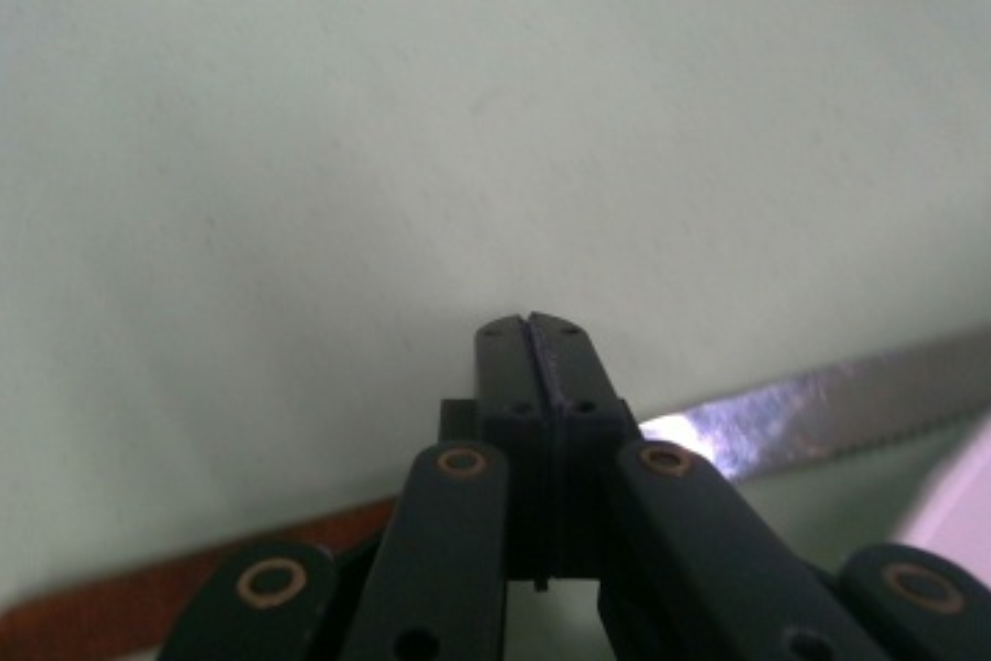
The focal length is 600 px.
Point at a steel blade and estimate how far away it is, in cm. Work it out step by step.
Position in the image: (862, 403)
Edge pixels: (845, 362), (868, 444)
Size in the image = sqrt((868 - 845)**2 + (444 - 362)**2) = 85 px
Real size ~ 1.5 cm
Depth = focal length * real size / size in the image = 600 * 1.5 / 85 = 10.6 cm
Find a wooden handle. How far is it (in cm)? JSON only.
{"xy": [100, 621], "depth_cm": 9.6}
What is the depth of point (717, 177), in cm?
11.3
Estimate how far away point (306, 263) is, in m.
0.12
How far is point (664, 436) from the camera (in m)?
0.11
